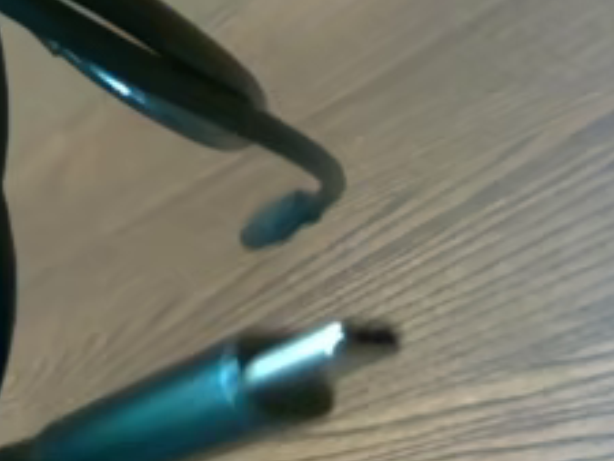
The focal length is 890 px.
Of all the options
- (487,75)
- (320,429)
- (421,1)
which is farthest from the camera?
(421,1)

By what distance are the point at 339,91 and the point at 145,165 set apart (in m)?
0.187

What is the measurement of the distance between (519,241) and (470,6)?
0.534ft

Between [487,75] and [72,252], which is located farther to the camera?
[72,252]

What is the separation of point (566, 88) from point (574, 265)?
0.099 m

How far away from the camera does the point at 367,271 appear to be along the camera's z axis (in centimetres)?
51.4

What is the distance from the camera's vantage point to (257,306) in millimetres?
554

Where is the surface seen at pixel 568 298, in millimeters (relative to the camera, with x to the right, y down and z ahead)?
(113, 31, 435)

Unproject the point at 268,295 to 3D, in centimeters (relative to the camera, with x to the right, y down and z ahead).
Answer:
(-2.5, 4.0, 55.3)

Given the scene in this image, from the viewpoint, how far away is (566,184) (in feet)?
1.510

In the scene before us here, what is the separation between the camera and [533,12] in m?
0.521

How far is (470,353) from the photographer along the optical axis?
45.3 centimetres

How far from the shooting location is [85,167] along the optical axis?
0.763 meters

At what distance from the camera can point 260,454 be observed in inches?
19.87

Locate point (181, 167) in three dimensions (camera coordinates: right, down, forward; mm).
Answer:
(-96, -47, 670)

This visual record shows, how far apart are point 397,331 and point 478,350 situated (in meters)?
0.046

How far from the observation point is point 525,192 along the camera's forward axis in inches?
18.67

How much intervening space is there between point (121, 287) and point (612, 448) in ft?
1.208

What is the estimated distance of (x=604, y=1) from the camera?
494 millimetres

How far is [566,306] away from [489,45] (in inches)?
6.66

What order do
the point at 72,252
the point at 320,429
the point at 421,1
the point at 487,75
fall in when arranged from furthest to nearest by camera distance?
the point at 72,252, the point at 421,1, the point at 487,75, the point at 320,429

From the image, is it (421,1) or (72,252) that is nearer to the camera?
(421,1)
